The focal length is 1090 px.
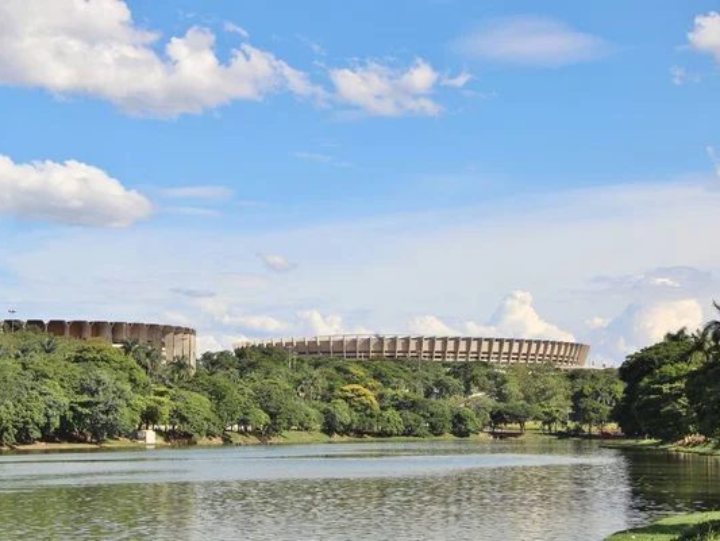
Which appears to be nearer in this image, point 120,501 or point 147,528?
point 147,528

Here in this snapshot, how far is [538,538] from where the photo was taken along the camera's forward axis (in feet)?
164

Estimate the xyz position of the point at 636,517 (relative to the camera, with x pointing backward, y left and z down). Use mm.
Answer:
(-57759, -14682, 13070)

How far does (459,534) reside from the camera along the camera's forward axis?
5212 centimetres

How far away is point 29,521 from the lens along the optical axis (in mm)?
58645

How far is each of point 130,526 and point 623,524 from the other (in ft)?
82.6

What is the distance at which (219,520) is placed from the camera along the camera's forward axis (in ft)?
197

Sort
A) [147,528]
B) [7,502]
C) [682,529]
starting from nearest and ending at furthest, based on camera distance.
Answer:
[682,529] → [147,528] → [7,502]

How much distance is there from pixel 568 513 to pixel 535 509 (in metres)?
2.76

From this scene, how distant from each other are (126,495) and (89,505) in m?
7.09

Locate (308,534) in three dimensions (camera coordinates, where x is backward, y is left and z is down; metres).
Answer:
(-52.93, 2.49, 12.80)

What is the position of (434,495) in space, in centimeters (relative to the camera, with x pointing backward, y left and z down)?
(-7490, -510, 1544)

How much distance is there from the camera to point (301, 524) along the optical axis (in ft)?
189

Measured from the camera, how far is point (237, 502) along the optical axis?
233 feet

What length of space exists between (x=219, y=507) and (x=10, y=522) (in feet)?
44.9

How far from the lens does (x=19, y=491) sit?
7757 cm

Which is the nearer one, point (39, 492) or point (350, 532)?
point (350, 532)

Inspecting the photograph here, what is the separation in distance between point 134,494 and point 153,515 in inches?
589

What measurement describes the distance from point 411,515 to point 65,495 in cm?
2667

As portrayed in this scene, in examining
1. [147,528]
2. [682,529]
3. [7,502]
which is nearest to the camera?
[682,529]

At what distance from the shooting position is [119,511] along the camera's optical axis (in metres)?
64.2

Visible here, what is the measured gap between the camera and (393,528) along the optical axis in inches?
2185

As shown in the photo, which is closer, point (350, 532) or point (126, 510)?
point (350, 532)
